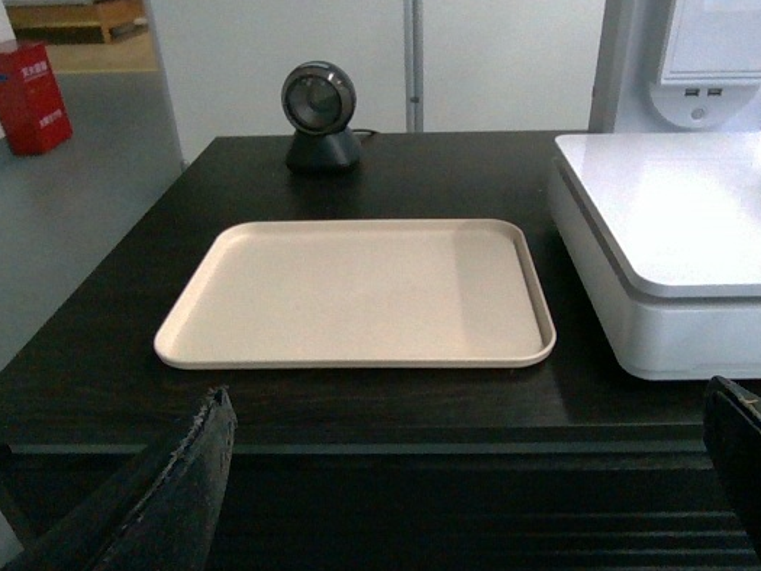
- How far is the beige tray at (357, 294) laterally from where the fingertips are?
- 2.2 inches left.
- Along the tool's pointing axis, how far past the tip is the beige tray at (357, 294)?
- Approximately 13.6 inches.
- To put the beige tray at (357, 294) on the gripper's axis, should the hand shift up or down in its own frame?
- Down.
